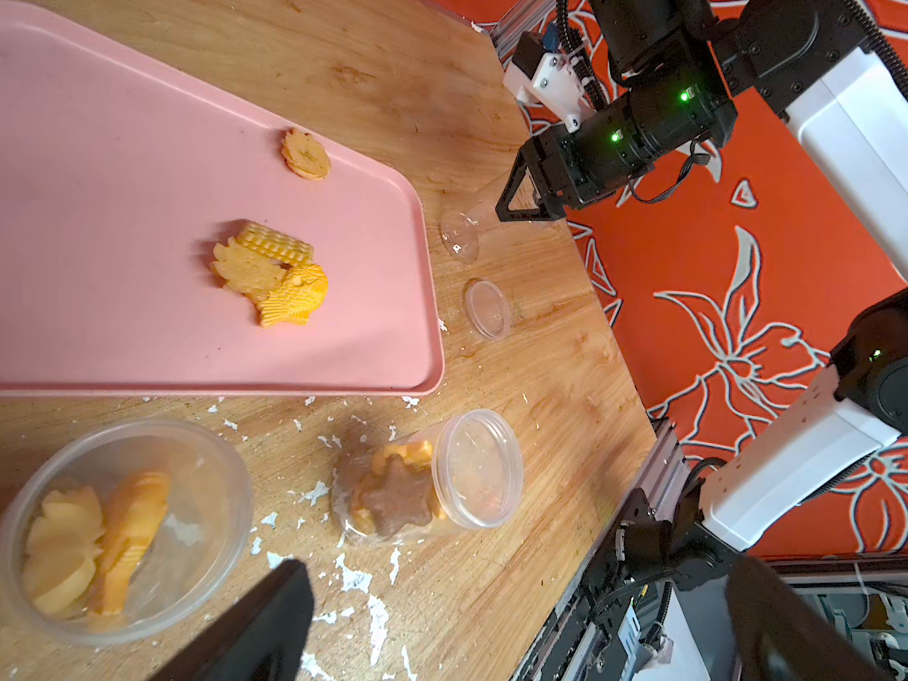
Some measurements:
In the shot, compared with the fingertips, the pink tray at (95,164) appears higher.
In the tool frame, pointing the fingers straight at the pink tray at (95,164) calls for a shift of 254 millimeters left and 50 millimeters up.
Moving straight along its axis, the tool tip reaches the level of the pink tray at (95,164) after 219 millimeters.
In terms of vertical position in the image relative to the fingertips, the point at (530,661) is further down.
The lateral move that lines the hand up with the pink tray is 254 millimeters left.
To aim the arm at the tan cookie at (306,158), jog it 173 millimeters left and 40 millimeters up.
